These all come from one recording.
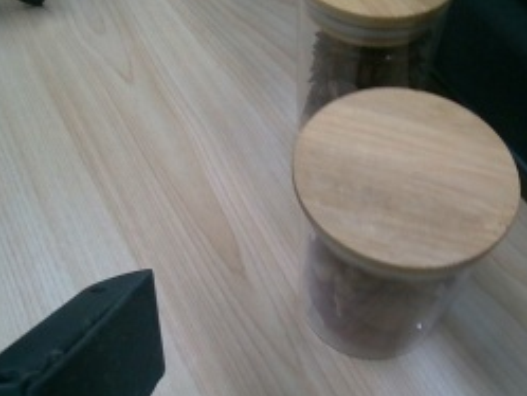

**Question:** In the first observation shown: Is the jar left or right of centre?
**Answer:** right

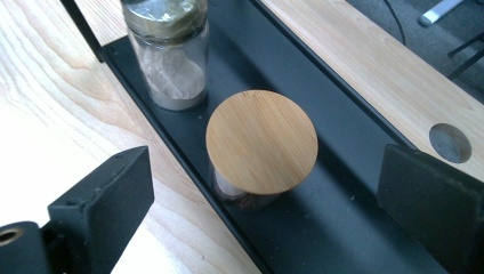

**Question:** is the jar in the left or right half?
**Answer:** left

